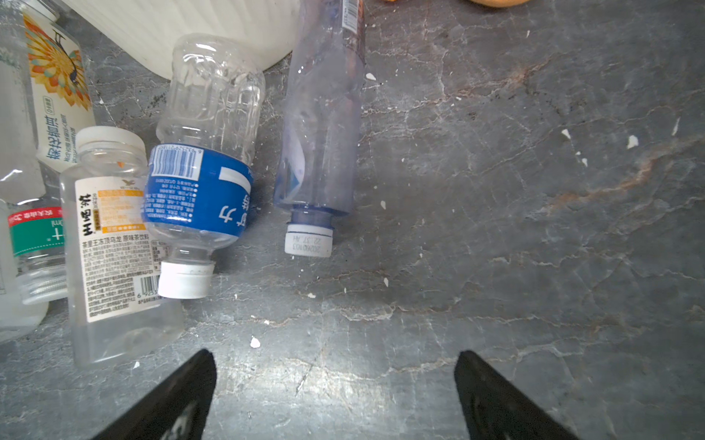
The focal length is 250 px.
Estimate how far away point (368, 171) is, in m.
0.203
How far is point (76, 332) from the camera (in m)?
0.148
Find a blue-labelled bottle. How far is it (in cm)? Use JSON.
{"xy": [199, 182], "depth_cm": 14.9}
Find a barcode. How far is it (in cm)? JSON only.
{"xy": [174, 159], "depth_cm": 14.7}
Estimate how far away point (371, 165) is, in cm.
20.3
